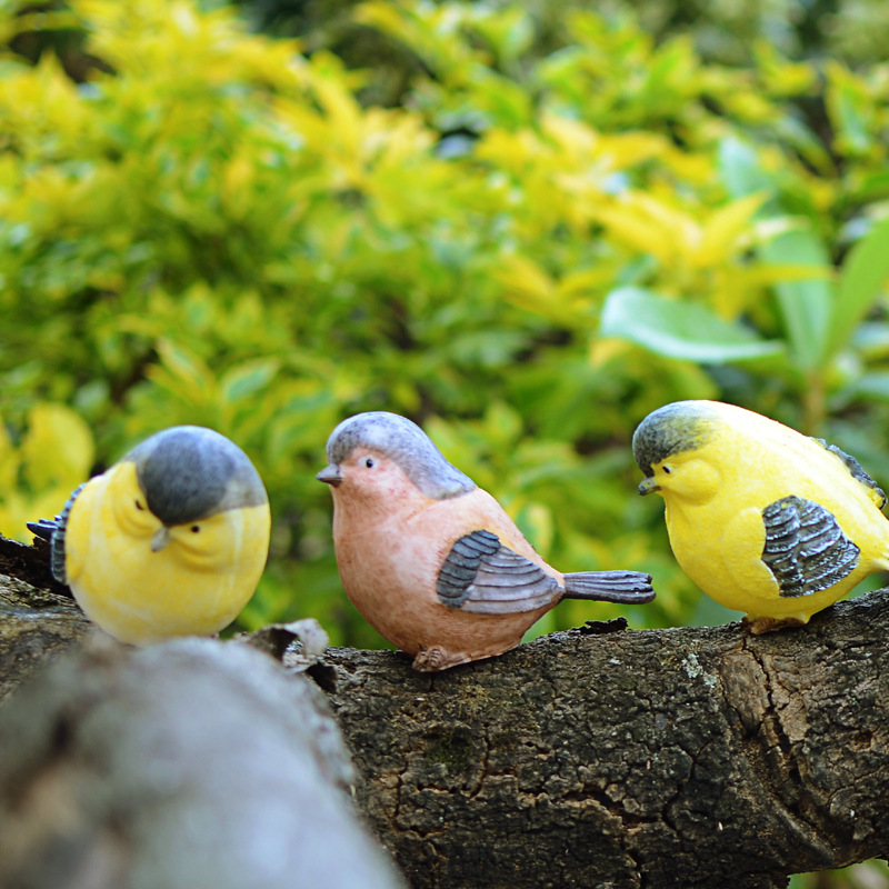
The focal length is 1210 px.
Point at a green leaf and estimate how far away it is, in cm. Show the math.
Pixel: (680, 329)
Edge pixels: (602, 309), (780, 351)
Apparent size = √((780 - 602)² + (351 - 309)²) = 183 px
Physical size ≈ 8.6 cm
Distance from the camera = focal length · physical size / apparent size = 1210 · 8.6 / 183 = 56.9 cm
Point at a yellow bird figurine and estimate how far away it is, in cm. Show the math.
Pixel: (163, 537)
Edge pixels: (77, 599), (257, 472)
Apparent size = √((257 - 77)² + (599 - 472)²) = 220 px
Physical size ≈ 6.7 cm
Distance from the camera = focal length · physical size / apparent size = 1210 · 6.7 / 220 = 36.9 cm
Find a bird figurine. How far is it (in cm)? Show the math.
Pixel: (440, 548)
Edge pixels: (327, 455), (537, 618)
Apparent size = √((537 - 327)² + (618 - 455)²) = 266 px
Physical size ≈ 8.9 cm
Distance from the camera = focal length · physical size / apparent size = 1210 · 8.9 / 266 = 40.5 cm
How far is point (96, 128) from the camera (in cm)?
61.2
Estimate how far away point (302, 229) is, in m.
0.648
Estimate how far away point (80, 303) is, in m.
0.638
